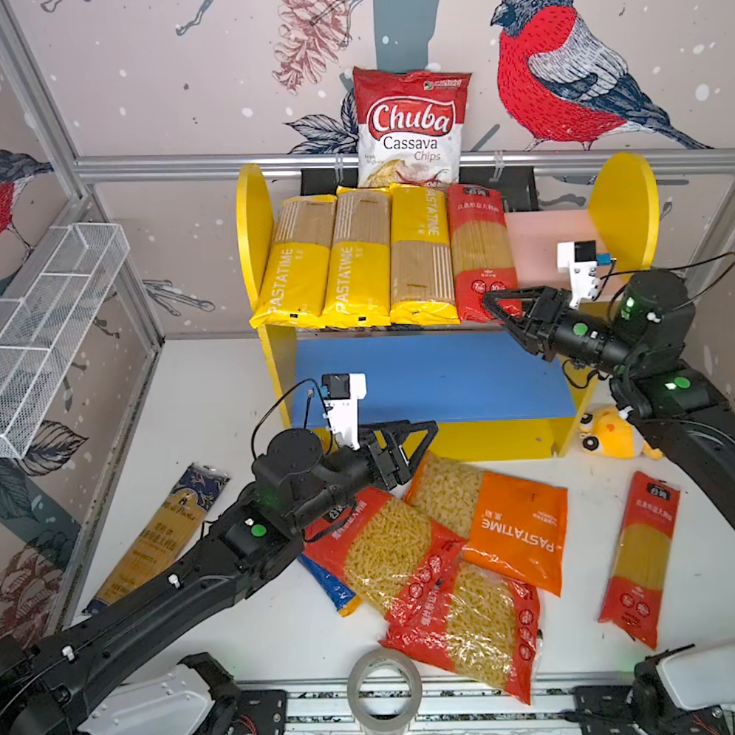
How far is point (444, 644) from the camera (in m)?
0.77
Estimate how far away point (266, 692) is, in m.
0.77
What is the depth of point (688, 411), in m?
0.53
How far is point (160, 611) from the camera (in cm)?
47.7
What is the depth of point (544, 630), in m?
0.82
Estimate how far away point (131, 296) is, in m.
1.16
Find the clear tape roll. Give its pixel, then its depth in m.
(393, 655), 0.764 m
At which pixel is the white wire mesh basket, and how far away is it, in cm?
(65, 296), 86.9 cm
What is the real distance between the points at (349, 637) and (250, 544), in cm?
36.2
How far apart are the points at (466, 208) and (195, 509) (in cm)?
67.0
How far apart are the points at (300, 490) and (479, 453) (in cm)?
54.2
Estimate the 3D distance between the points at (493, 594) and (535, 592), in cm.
7.5
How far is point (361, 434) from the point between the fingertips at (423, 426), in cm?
9.5
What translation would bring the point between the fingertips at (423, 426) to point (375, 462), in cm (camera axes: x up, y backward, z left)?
-3.3, 8.5, 6.1
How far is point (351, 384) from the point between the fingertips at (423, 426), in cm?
11.9
